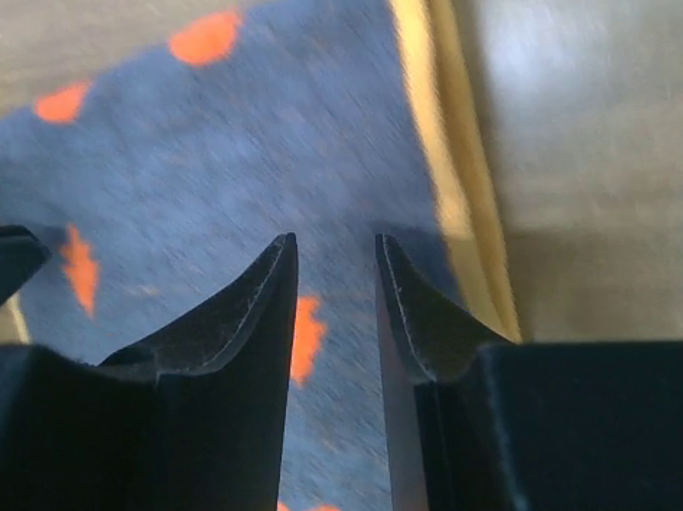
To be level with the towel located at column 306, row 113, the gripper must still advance 1.7 in.
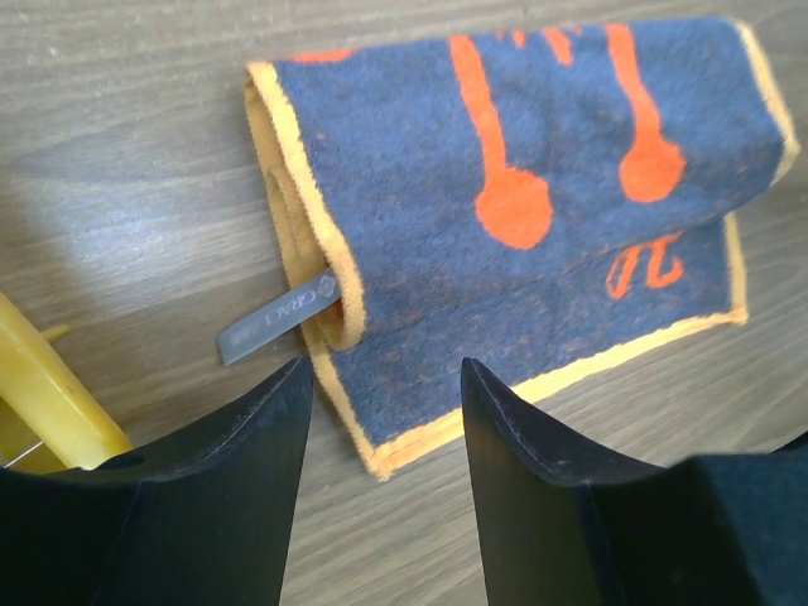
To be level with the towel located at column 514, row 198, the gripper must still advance 3.6 in.
